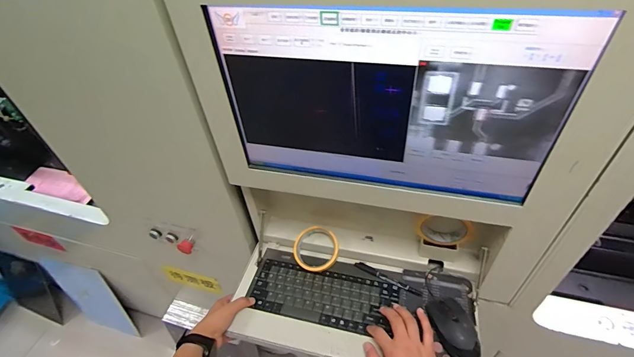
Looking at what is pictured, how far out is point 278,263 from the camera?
2.328 feet

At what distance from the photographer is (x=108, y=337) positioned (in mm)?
1423

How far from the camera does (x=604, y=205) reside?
0.423 meters

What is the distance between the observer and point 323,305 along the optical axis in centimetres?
63.5

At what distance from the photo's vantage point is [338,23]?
1.215 feet

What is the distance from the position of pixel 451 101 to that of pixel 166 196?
122.8 centimetres

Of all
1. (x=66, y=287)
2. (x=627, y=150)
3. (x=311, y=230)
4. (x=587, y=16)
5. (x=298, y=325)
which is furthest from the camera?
(x=66, y=287)

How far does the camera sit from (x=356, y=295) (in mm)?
645

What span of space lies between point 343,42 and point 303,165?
22.5 centimetres

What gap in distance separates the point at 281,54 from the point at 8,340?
169.4 cm

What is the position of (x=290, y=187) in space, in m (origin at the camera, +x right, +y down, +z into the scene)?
(-0.047, 0.016, 0.616)

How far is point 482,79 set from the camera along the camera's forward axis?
36.9 centimetres

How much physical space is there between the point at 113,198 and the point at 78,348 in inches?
27.57

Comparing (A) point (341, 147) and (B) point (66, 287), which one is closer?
(A) point (341, 147)

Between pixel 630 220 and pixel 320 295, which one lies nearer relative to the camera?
pixel 320 295

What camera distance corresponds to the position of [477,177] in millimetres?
462

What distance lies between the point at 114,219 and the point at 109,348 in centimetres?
59.1

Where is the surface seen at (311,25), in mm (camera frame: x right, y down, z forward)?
(-6, -169, 380)

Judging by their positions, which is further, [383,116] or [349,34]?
[383,116]

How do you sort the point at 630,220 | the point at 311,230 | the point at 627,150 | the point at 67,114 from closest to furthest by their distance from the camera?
the point at 627,150 → the point at 311,230 → the point at 630,220 → the point at 67,114

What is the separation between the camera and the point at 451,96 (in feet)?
1.289

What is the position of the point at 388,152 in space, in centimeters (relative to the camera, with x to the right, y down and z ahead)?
(9.9, -3.6, 47.2)

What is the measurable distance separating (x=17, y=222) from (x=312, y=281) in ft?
5.074
